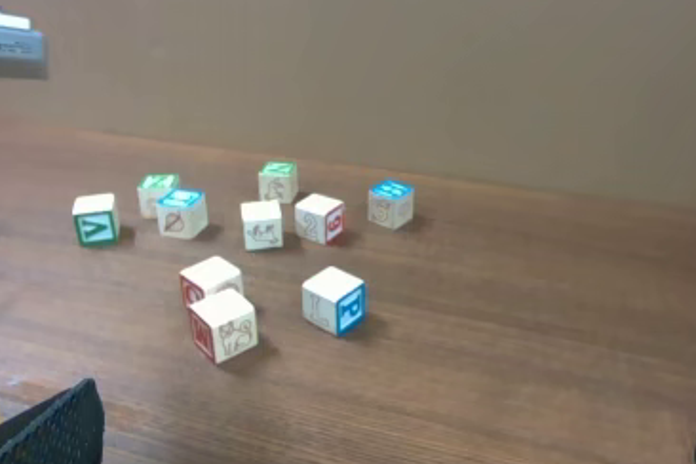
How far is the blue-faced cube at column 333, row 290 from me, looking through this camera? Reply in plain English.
In this image, the depth of the blue-faced cube at column 333, row 290 is roughly 0.399 meters.
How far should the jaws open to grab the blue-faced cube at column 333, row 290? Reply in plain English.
In reality, the blue-faced cube at column 333, row 290 is 0.045 meters wide.
